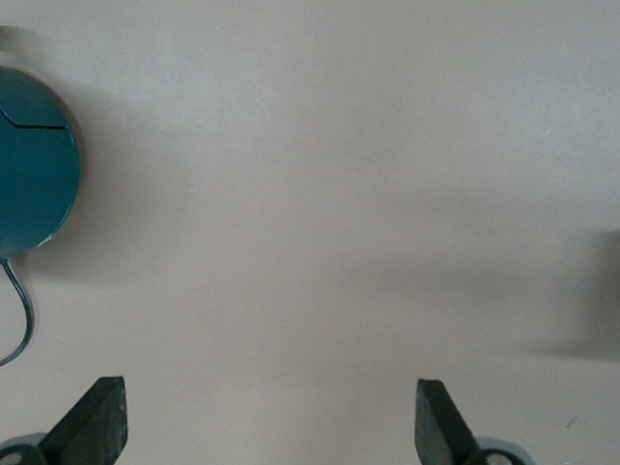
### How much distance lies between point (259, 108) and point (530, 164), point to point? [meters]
Just about 0.329 meters.

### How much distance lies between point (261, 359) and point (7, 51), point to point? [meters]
Just about 0.489 meters.

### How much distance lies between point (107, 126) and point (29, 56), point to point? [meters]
Just about 0.122 meters.

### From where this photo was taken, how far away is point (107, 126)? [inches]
Depth: 23.2 inches.

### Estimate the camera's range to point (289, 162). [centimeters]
Looks like 59.3 centimeters.

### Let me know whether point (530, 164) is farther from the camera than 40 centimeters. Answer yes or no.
yes

